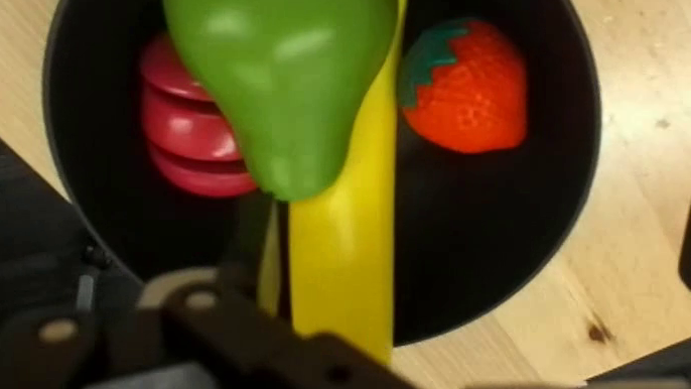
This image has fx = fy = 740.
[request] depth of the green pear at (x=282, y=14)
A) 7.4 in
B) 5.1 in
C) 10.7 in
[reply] A) 7.4 in
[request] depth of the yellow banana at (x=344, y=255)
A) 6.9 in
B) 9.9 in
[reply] B) 9.9 in
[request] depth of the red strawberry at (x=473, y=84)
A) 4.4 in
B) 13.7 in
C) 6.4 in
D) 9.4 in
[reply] D) 9.4 in
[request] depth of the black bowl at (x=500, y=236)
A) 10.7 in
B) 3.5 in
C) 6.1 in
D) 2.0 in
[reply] A) 10.7 in
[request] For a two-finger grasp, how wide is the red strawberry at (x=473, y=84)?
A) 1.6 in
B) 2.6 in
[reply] A) 1.6 in
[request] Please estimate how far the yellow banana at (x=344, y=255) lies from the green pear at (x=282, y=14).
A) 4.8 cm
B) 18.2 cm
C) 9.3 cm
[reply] C) 9.3 cm
